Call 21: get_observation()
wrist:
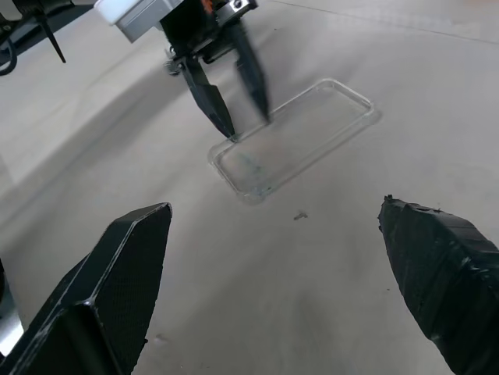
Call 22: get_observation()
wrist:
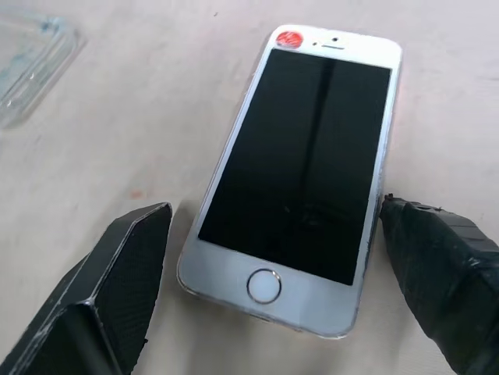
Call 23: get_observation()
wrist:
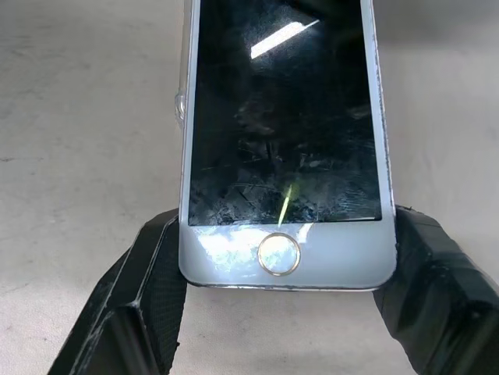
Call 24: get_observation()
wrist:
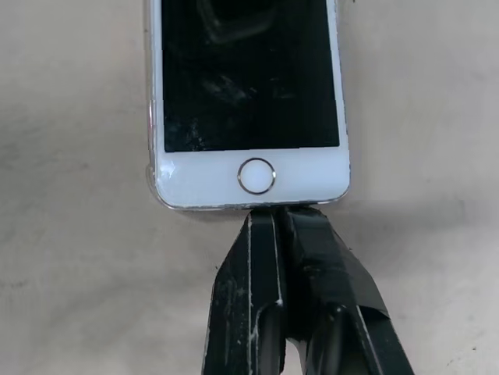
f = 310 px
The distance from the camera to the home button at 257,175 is 8.7 cm.
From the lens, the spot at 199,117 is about 8.6 cm away.
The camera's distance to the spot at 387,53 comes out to 10.8 cm.
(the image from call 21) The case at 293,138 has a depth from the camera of 22.3 cm.
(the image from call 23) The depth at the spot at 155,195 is 10.6 cm.
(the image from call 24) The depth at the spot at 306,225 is 8.0 cm.
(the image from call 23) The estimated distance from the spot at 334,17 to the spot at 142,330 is 9.4 cm.
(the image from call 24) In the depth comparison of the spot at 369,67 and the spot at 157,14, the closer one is the spot at 157,14.
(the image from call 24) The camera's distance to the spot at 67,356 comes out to 9.2 cm.
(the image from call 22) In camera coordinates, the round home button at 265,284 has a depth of 8.9 cm.
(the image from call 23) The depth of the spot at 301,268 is 7.5 cm.
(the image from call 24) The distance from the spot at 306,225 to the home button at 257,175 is 2.0 cm.
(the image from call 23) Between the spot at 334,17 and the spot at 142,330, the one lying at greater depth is the spot at 334,17.
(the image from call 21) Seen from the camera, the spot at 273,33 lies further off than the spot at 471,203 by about 16.6 cm.
